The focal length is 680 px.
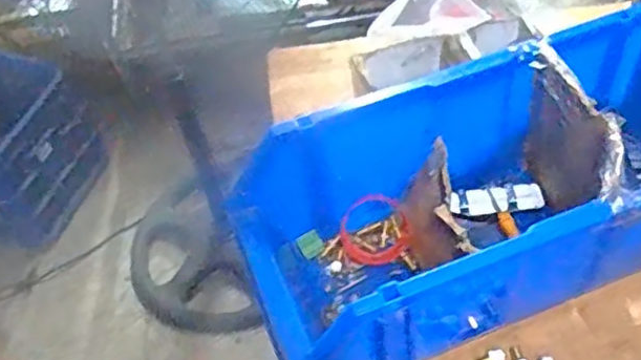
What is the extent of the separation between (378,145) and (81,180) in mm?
1432

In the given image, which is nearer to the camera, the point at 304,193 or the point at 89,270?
the point at 304,193

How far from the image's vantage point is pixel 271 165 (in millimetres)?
608

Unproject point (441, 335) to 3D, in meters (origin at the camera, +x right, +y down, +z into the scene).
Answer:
(0.114, 0.147, 0.627)

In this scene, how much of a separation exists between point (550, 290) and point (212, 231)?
112.5cm

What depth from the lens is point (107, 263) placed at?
164.4 centimetres

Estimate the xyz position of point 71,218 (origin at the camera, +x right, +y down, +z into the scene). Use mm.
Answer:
(-673, 108, 1907)

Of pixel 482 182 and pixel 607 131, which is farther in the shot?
pixel 482 182

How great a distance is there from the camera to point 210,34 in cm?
195.7

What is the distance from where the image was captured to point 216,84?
78.01 inches

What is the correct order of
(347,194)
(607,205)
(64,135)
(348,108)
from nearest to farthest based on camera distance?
(607,205) < (348,108) < (347,194) < (64,135)

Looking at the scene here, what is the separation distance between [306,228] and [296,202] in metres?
0.039

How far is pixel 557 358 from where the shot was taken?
0.601 metres

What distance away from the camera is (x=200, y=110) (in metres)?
1.948

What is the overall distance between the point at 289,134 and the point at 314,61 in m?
0.324

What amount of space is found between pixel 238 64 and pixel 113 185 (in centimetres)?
48.5

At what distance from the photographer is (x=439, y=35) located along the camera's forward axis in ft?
2.567

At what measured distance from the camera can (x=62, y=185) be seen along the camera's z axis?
1877mm

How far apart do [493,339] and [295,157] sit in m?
0.250

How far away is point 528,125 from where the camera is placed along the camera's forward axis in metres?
0.678

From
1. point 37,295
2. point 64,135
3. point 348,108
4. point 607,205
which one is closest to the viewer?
point 607,205

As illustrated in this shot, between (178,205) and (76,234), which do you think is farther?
(76,234)

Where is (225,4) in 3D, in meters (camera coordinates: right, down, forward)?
(-0.263, -0.488, 1.960)
